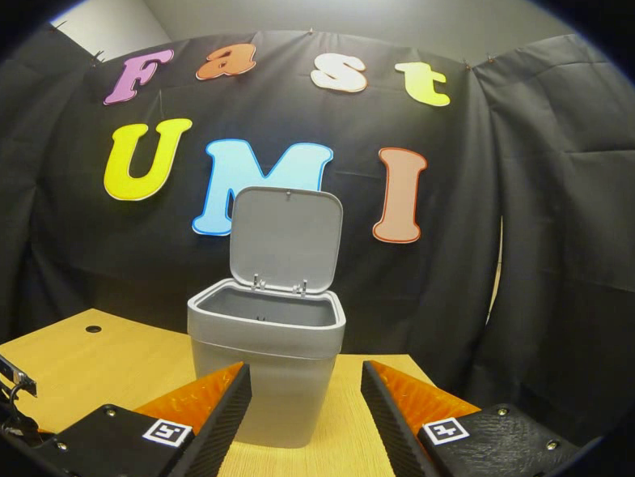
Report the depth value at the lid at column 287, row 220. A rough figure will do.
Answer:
It's roughly 43cm from the lens.
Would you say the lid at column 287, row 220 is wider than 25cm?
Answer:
no
